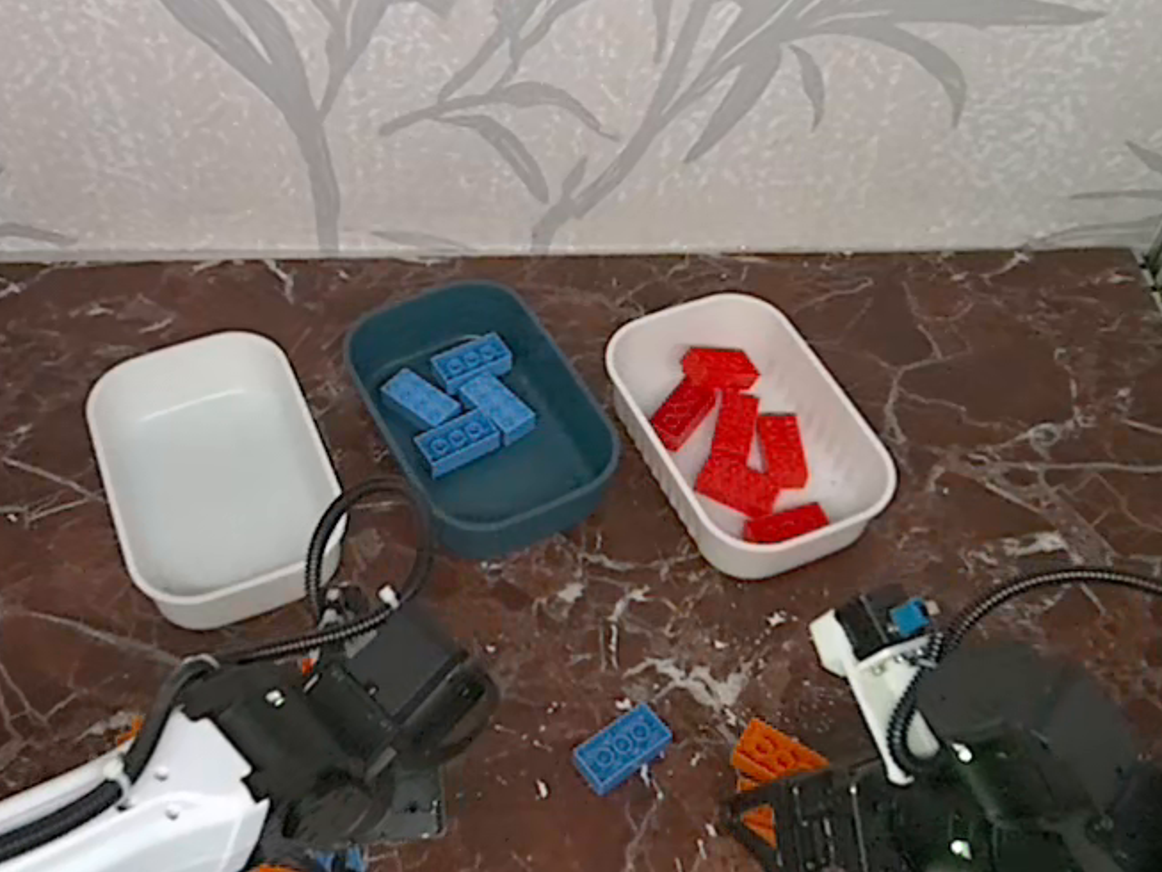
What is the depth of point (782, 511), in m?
1.047
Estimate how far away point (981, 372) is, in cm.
115.7
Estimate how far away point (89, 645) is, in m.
0.984
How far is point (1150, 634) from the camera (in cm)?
98.8
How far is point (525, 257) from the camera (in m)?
1.240
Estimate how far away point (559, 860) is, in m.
0.880
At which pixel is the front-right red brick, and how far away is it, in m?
(684, 410), 1.095 m
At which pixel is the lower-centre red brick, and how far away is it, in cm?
(728, 476), 105.5 cm
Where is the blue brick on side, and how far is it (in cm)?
(484, 355), 112.8 cm
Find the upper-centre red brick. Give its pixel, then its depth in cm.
(703, 372), 109.6 cm
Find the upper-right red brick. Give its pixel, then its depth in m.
(785, 456), 1.070 m
